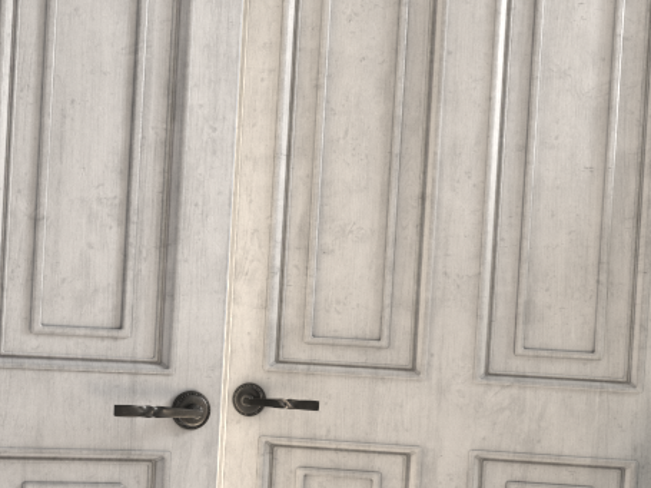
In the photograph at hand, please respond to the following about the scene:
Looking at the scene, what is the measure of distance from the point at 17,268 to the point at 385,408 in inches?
37.6

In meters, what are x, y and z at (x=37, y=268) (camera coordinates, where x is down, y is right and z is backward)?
(0.05, -0.56, -2.46)

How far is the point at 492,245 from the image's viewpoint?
9.79 ft

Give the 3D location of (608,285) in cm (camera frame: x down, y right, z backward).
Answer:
(10, 65, -296)

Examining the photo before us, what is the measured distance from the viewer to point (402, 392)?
2956 mm

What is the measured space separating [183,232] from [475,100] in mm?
824

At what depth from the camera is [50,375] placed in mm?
2450

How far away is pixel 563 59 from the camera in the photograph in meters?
3.00

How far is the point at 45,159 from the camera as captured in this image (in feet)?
8.12

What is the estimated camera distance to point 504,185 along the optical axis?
2.99 m

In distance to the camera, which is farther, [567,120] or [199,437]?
[567,120]

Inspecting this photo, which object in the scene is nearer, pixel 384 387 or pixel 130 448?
pixel 130 448

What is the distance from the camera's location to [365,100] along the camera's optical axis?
3.03 meters

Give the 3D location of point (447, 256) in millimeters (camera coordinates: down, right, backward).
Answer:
(31, 281, -2971)

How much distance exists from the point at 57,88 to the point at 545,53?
3.80ft

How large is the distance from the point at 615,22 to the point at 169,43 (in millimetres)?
1065

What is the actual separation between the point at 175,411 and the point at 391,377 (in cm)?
67

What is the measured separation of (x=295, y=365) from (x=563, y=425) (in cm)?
63

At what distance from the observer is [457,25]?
3.00 meters

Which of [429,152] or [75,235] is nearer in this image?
[75,235]

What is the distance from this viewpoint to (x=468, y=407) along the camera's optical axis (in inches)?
116
